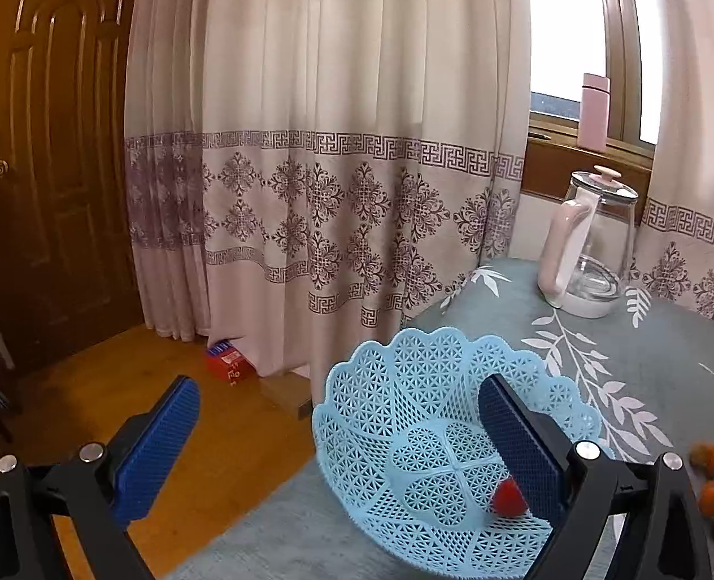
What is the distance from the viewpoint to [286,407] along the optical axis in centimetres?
113.8

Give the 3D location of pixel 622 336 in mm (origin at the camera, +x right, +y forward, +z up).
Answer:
(374, 379, -68)

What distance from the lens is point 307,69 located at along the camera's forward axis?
0.740 metres

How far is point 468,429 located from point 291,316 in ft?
2.936

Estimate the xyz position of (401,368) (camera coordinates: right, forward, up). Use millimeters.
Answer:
(37, 281, -65)

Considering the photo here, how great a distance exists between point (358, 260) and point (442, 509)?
2.220ft

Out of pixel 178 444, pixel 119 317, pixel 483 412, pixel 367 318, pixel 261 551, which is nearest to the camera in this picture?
pixel 178 444

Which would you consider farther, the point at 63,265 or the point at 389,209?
the point at 63,265

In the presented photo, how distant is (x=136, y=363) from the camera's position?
127.1cm

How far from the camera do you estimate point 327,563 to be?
164mm

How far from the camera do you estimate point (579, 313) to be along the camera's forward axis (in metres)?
0.428

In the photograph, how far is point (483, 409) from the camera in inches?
4.29

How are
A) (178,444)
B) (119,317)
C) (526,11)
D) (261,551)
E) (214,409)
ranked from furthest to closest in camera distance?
(119,317) → (214,409) → (526,11) → (261,551) → (178,444)

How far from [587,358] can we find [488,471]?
21.5 centimetres

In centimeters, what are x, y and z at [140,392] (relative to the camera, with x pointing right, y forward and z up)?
(-84.4, 113.3, -41.0)

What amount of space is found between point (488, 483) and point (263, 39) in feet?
3.477

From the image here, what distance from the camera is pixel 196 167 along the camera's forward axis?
111.9 centimetres

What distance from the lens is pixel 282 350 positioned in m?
1.150

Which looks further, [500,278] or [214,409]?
[214,409]

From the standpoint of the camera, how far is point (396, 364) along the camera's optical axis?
0.279 m

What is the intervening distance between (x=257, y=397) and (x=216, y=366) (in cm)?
21.7

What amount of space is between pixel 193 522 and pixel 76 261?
1200 millimetres

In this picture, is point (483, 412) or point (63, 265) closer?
point (483, 412)
